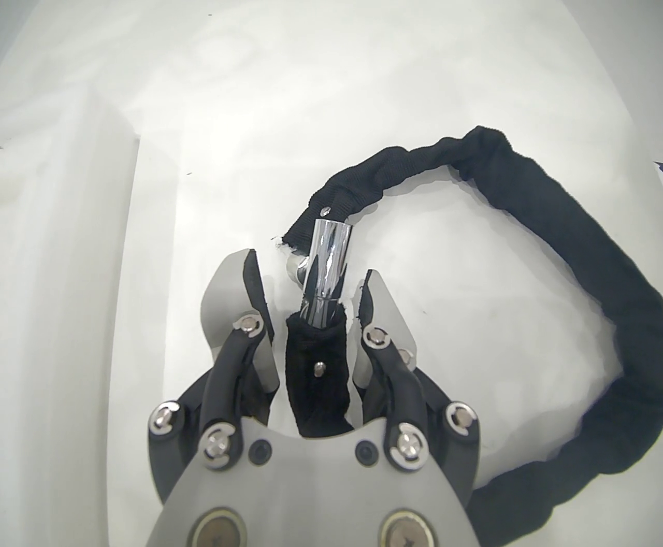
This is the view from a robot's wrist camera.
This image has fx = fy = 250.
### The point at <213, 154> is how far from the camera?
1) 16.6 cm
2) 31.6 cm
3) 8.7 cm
1

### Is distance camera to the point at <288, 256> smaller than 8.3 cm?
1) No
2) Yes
1

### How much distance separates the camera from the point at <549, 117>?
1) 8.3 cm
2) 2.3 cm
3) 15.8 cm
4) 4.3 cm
3

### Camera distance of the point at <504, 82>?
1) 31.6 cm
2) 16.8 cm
2

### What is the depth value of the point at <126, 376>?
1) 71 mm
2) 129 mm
2

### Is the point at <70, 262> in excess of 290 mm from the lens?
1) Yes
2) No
2

